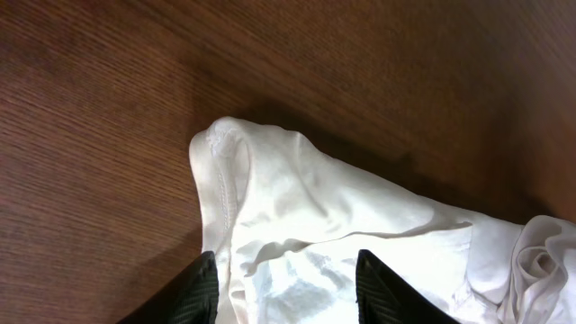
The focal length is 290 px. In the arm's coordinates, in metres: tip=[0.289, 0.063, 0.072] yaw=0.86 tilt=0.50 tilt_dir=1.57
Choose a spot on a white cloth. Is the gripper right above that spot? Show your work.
White cloth: pixel (299, 210)
Spot straight below the gripper: (243, 214)
Error right in the picture ~ 0.032 m
Error up in the picture ~ -0.002 m
Picture right, in the arm's axes = (cos(yaw), sin(yaw)) = (cos(0.86), sin(0.86)) = (0.652, 0.758)
Picture up, in the arm's axes = (-sin(yaw), cos(yaw)) = (-0.758, 0.652)
Move = error right * picture right + error up * picture up = 0.032 * (0.652, 0.758) + (-0.002) * (-0.758, 0.652) = (0.022, 0.023) m
New position = tip + move = (0.289, 0.063) + (0.022, 0.023) = (0.311, 0.086) m
Distance to move = sqrt(0.022**2 + 0.023**2) = 0.032 m
Lined up (within 0.02 m)? 0.032 >= 0.02, so no
